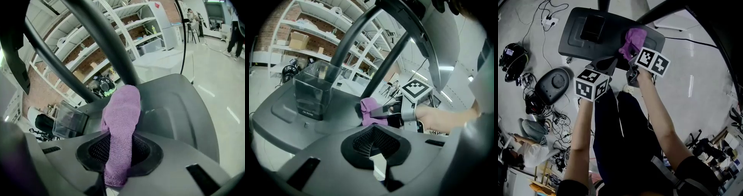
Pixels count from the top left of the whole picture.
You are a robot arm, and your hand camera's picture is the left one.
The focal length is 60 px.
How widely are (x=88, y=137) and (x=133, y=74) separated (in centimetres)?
16.6

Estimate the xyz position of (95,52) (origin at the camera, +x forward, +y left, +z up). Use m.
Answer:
(1.477, 0.776, 1.299)

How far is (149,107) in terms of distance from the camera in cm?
11.9

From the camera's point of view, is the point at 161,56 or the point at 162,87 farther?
the point at 161,56

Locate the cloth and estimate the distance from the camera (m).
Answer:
[121, 125], 0.087 m

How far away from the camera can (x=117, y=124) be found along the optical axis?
90 millimetres

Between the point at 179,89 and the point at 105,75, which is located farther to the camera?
the point at 105,75

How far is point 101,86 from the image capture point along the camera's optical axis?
124.6 centimetres

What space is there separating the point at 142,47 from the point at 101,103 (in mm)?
1687

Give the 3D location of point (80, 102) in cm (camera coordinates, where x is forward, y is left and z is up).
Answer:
(219.4, 164.4, -17.0)

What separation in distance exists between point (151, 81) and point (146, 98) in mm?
52

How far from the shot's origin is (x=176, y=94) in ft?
0.34

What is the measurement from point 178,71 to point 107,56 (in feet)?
2.16

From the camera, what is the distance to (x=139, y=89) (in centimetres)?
16.2

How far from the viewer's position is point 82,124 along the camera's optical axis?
179 mm

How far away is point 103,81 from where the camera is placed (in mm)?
1210

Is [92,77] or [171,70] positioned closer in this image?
[171,70]

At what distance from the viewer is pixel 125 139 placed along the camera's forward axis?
75mm
